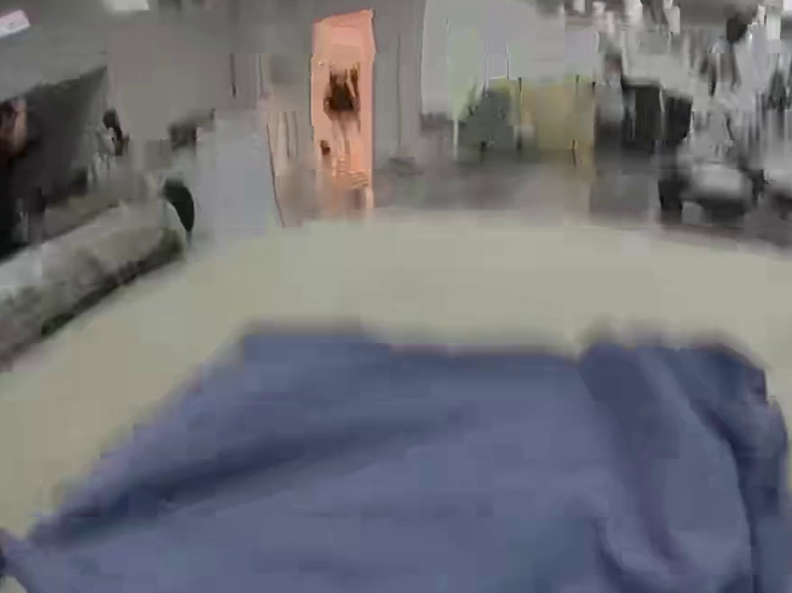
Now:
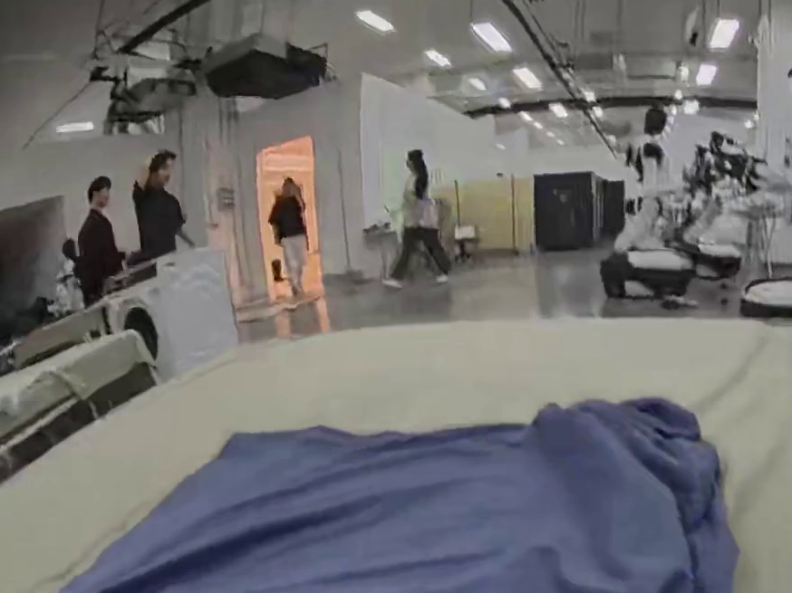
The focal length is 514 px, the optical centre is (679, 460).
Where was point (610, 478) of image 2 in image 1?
[668, 437]
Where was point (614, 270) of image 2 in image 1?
[673, 187]
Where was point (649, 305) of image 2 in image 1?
[705, 228]
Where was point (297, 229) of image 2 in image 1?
[349, 107]
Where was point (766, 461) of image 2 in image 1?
out of view
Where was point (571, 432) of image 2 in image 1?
[628, 375]
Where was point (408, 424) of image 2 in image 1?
[445, 335]
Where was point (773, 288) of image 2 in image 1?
out of view
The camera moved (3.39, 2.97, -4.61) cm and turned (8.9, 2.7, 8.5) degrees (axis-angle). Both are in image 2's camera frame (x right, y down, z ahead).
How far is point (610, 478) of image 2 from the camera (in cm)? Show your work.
Match in image 1: (668, 437)
Lens distortion: small
Corrected for the turn = (668, 437) rotated by (-8.9, -2.7, -8.5) degrees = (646, 521)
Parallax in y = 521 - 478 = 43 px
Pixels from centre = 521 - 460 = 61 px
Depth = (focal length * move down - pixels from centre * move ahead) / parallax = (514 * 2.97 - 61 * (-4.61)) / 43 = (1526.58 - (-281.21)) / 43 = 1807.79 / 43 = 42.0 cm
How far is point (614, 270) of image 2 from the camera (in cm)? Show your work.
Match in image 1: (673, 187)
Lens distortion: too large to triangulate
Estimated depth ~ 373.2 cm
